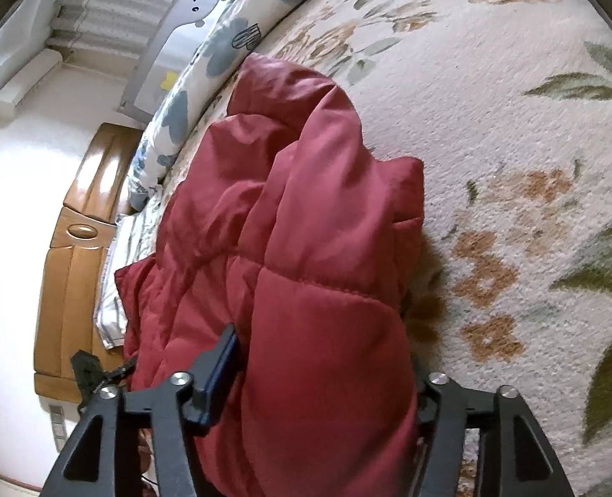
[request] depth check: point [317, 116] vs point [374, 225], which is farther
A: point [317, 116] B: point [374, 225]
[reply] A
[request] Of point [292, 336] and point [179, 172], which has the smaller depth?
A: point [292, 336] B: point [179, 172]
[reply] A
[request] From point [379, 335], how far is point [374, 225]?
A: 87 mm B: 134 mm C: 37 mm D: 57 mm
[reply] C
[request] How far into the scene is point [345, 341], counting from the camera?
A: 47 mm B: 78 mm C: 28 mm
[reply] B
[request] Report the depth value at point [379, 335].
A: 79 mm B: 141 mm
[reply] A
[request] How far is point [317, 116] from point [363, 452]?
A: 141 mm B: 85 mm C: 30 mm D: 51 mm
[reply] A
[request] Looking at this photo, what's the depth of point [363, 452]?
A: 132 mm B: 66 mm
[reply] B
